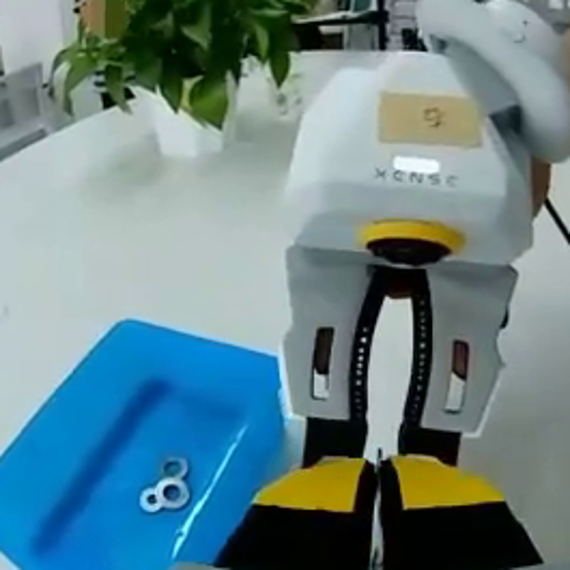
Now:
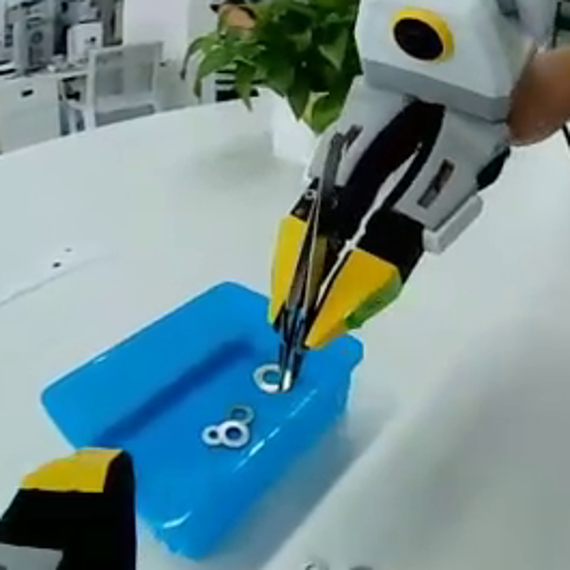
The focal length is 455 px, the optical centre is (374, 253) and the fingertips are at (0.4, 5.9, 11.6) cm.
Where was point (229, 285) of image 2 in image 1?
[128, 322]
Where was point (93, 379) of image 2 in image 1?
[14, 469]
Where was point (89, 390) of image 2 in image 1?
[12, 483]
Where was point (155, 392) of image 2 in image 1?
[81, 465]
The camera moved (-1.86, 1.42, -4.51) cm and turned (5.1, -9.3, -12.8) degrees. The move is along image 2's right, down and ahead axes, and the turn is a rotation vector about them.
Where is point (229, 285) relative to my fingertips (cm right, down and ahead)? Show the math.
Same point in image 1: (128, 322)
Lens distortion: too large to triangulate
Depth by eye ~ 31.9 cm
Right of the camera ~ -10.6 cm
Down from the camera ~ 2.3 cm
From the fingertips = (right, down, depth) - fingertips = (-10.6, 2.3, 31.9) - (0.4, 5.9, 11.6) = (-11.0, -3.6, 20.3) cm
Between the fingers? no
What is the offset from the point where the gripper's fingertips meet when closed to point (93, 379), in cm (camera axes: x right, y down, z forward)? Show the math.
Same point in image 1: (14, 469)
Lens distortion: too large to triangulate
Depth by eye ~ 22.8 cm
Right of the camera ~ -16.9 cm
Down from the camera ~ 7.6 cm
From the fingertips = (right, down, depth) - fingertips = (-16.9, 7.6, 22.8) - (0.4, 5.9, 11.6) = (-17.3, 1.7, 11.2) cm
Between the fingers? no
